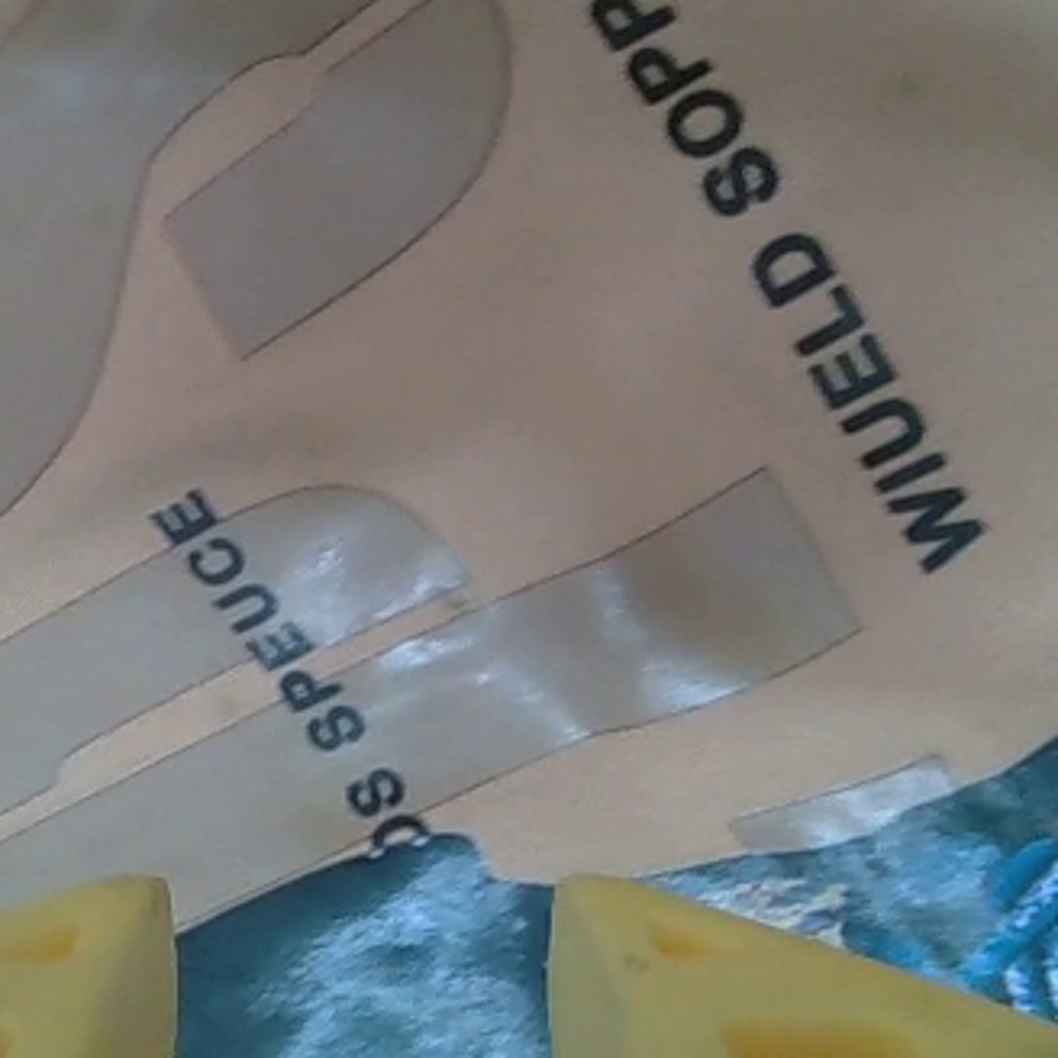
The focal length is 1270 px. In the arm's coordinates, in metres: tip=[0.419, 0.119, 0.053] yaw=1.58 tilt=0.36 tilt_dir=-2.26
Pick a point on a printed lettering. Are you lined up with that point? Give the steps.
Printed lettering: at (88, 246)
Going straight down, the gripper lands at: (457, 742)
Offset right in the picture: about -0.037 m
Offset up in the picture: about 0.048 m
Picture right, in the arm's axes = (cos(yaw), sin(yaw)) = (cos(1.58), sin(1.58)) = (-0.009, 1.000)
Picture up, in the arm's axes = (-sin(yaw), cos(yaw)) = (-1.000, -0.009)
Move = offset right * picture right + offset up * picture up = -0.037 * (-0.009, 1.000) + 0.048 * (-1.000, -0.009) = (-0.048, -0.037) m
Target = tip + move = (0.419, 0.119) + (-0.048, -0.037) = (0.371, 0.082) m
Length of the move = sqrt((-0.048)^2 + (-0.037)^2) = 0.061 m
Lined up (within 0.02 m)? 0.061 >= 0.02, so no
